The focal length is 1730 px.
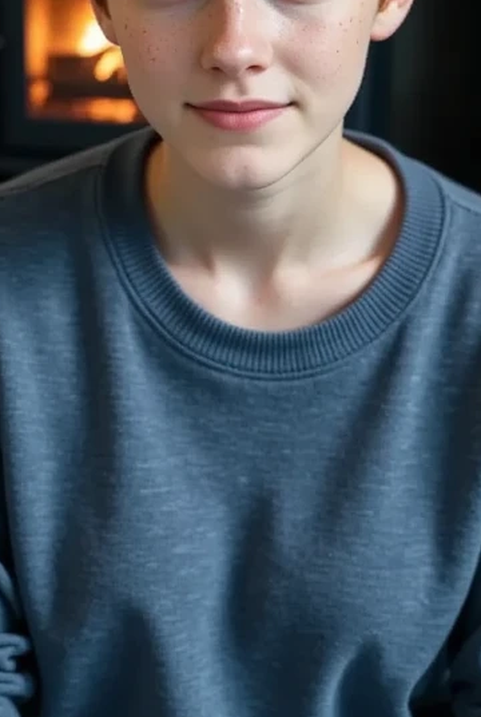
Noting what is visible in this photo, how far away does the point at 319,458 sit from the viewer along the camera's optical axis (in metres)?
1.08

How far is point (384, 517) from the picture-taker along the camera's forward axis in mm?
1076

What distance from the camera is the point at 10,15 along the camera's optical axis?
3.07 metres

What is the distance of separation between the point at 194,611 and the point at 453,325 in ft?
0.79

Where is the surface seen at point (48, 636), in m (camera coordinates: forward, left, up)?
(1.09, 0.12, -0.17)

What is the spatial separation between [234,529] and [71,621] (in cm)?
12

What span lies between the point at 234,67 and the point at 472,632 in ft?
1.32

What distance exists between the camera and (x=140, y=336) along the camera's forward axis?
42.6 inches

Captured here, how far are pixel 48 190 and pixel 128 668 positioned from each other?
0.32 metres

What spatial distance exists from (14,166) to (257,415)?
2126mm

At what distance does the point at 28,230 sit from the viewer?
112 centimetres

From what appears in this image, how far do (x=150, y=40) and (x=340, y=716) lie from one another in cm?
45

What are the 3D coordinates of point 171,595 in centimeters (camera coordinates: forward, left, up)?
(107, 4, -15)

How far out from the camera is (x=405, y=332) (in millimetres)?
1081

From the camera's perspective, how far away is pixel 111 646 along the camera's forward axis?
3.56ft

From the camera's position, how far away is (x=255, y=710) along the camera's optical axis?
1109 millimetres

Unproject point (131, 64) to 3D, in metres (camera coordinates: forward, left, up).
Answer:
(1.02, 0.06, 0.17)

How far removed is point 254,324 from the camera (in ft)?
3.61
